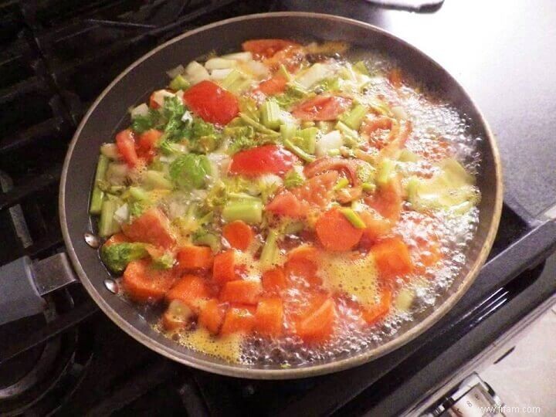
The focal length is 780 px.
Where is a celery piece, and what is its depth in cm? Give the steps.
Position in the image: (96, 187)
Opposite edges: (93, 214), (103, 155)
Size in pixels = sqrt((103 - 93)**2 + (214 - 155)**2) = 60 px
Physical size ~ 4.2 cm
Depth = focal length * physical size / size in pixels = 780 * 4.2 / 60 = 54.6 cm
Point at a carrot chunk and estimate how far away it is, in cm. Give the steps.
Position in the image: (146, 281)
Opposite edges: (123, 279), (171, 285)
Size in pixels = sqrt((171 - 123)**2 + (285 - 279)**2) = 48 px
Physical size ~ 3.2 cm
Depth = focal length * physical size / size in pixels = 780 * 3.2 / 48 = 52.0 cm
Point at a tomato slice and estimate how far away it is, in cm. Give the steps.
Position in the image: (262, 161)
Opposite edges: (230, 164), (296, 157)
Size in pixels = sqrt((296 - 230)**2 + (164 - 157)**2) = 66 px
Physical size ~ 4.6 cm
Depth = focal length * physical size / size in pixels = 780 * 4.6 / 66 = 54.4 cm
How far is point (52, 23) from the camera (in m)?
0.608
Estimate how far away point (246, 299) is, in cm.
48.8
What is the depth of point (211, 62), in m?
0.600
